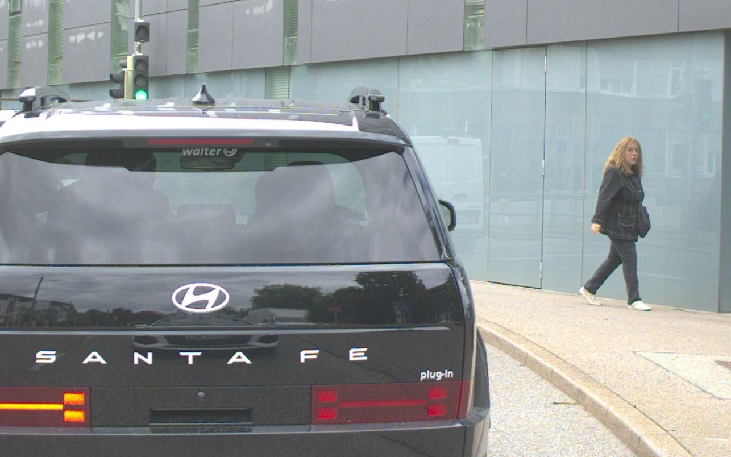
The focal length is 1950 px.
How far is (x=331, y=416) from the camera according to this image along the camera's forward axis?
18.4 ft

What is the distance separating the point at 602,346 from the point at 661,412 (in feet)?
12.0

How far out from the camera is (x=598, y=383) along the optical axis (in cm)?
1201

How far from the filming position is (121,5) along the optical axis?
1419 inches

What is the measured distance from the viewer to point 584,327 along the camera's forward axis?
1605 cm

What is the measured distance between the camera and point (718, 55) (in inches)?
764

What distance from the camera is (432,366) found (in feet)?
18.8

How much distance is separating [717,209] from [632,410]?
8898 millimetres

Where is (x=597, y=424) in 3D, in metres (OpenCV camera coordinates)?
(1.30, 1.09, 10.96)

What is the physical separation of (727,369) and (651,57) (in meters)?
7.88

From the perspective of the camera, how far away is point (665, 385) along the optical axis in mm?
12017

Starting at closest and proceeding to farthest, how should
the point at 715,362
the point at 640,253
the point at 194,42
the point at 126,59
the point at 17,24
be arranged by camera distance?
the point at 715,362 < the point at 640,253 < the point at 194,42 < the point at 126,59 < the point at 17,24

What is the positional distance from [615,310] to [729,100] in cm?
239

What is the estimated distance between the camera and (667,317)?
60.1 ft

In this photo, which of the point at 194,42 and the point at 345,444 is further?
the point at 194,42

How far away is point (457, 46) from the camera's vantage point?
24.1 m

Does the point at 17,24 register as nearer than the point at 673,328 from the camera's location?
No

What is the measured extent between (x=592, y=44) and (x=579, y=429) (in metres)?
11.2

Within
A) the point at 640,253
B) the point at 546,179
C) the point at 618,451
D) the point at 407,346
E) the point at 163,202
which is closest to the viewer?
the point at 407,346

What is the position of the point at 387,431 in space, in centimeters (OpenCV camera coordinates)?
(6, 58, 565)

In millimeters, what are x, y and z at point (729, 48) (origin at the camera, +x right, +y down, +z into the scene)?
(3599, -1769, 19244)

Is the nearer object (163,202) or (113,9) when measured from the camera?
(163,202)

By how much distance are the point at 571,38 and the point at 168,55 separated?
13.3 meters
